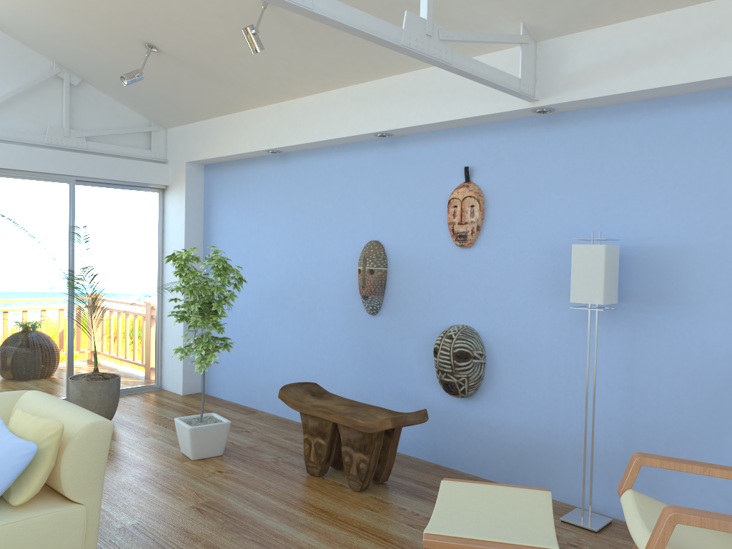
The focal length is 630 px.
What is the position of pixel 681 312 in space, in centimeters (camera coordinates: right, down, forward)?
(156, 19, 314)

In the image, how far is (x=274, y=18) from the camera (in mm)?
3925

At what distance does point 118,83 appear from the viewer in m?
5.48

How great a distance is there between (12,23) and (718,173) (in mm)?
5062

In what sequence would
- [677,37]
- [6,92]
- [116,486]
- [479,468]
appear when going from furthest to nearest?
[6,92] > [479,468] > [116,486] > [677,37]

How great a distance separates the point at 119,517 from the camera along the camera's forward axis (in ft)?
10.6

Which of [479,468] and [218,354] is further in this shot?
[218,354]

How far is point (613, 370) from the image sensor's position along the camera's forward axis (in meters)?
3.38

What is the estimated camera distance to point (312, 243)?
503cm

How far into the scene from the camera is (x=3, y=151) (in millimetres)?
5091

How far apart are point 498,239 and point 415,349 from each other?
98cm

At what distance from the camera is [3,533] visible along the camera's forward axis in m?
2.37

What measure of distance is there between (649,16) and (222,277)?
2911 mm

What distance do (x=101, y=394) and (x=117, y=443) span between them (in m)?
0.52

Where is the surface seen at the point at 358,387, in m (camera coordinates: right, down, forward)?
(-0.06, 0.83, 4.68)

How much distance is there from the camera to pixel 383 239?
450cm

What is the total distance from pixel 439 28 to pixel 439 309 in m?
1.89

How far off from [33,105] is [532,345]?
14.8 feet

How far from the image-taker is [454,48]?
370 cm

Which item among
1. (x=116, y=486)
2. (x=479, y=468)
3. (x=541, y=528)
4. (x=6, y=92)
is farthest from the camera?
(x=6, y=92)

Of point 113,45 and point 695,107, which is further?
point 113,45

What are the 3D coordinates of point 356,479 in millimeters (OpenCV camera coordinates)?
(-56, 1182, 3657)

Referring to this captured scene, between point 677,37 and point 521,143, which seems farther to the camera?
point 521,143
